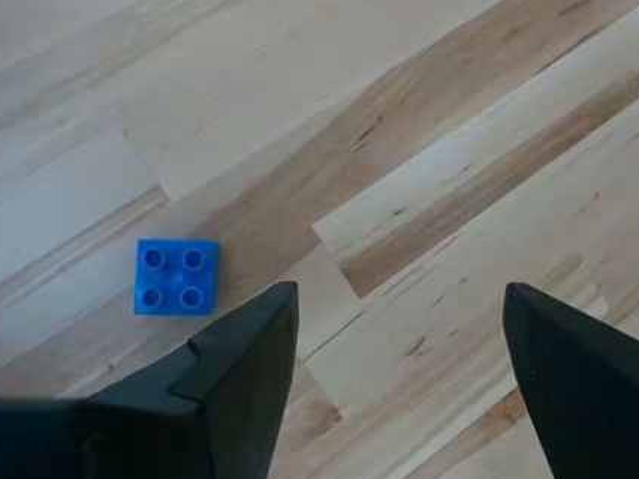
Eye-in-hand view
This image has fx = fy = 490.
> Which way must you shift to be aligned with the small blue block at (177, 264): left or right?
Left.
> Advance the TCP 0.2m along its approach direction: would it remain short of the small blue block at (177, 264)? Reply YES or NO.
NO.
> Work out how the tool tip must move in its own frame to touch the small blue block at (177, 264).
Left: 0.089m, down: 0.030m and forward: 0.087m.
